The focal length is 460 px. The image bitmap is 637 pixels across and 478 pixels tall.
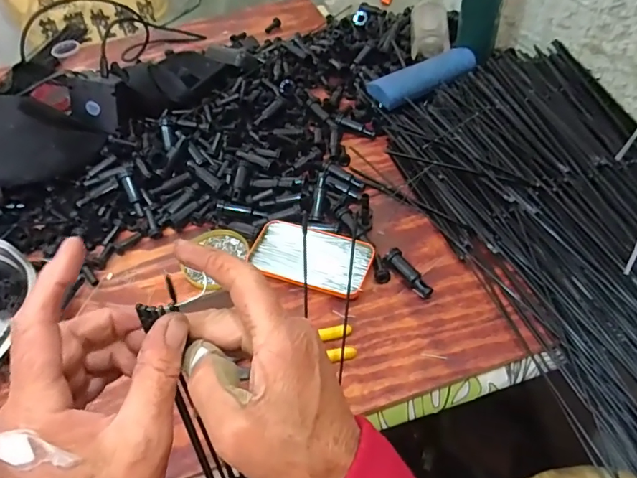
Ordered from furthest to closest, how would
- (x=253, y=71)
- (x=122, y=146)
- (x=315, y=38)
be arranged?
(x=315, y=38) → (x=253, y=71) → (x=122, y=146)

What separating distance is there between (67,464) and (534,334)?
44.0cm

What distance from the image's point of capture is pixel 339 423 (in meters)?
0.23

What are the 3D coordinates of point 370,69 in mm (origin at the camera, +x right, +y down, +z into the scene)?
(88, -289, 783)

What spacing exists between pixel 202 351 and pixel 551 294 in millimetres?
414

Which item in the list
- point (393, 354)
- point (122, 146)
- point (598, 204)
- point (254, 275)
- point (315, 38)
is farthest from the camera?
point (315, 38)

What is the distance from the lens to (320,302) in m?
0.53

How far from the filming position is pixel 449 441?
43.86 inches

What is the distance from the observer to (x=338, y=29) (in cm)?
87.3

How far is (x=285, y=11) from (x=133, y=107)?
0.48 m

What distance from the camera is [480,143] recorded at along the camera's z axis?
24.43 inches

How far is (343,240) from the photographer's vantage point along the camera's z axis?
565mm

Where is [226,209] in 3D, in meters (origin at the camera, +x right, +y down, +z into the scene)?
(-0.121, -0.039, 0.603)

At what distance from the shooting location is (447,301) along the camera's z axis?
20.25 inches

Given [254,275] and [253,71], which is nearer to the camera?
[254,275]

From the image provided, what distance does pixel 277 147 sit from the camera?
2.278 ft

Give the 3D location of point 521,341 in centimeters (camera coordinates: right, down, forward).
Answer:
(21.1, 10.7, 48.0)

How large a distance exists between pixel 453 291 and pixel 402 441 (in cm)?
76.7

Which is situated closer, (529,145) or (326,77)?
(529,145)

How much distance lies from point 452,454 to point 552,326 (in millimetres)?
748

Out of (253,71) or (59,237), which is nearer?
(59,237)

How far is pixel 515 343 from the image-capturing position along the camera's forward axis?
0.48 meters

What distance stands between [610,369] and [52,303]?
496 millimetres
